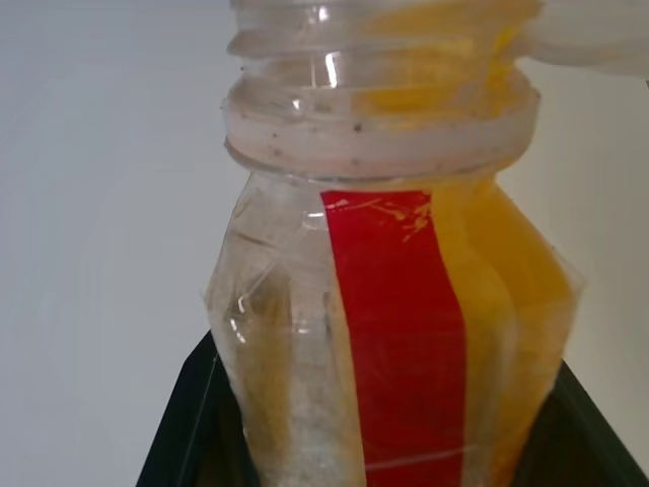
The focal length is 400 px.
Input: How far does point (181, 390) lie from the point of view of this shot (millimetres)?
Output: The depth is 65 mm.
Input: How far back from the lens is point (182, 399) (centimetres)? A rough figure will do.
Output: Maybe 6 cm.
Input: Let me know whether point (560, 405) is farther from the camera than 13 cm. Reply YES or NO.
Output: NO
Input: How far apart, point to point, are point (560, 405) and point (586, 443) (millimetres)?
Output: Roughly 6 mm.
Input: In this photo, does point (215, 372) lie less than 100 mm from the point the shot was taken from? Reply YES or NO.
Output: YES
